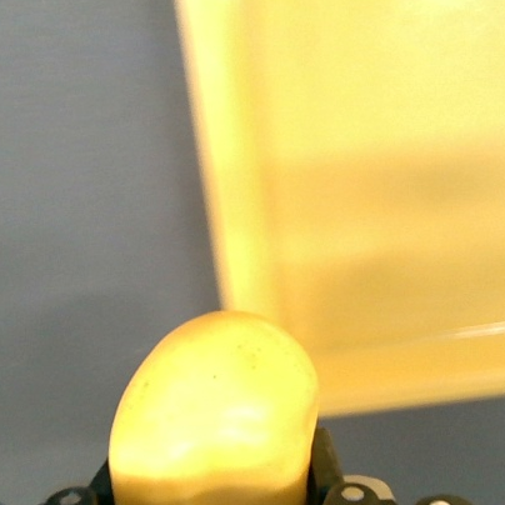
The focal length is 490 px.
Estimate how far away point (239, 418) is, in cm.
11.4
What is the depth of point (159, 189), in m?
0.24
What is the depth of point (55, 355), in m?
0.28
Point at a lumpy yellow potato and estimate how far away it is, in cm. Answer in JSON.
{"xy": [213, 429], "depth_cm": 11.4}
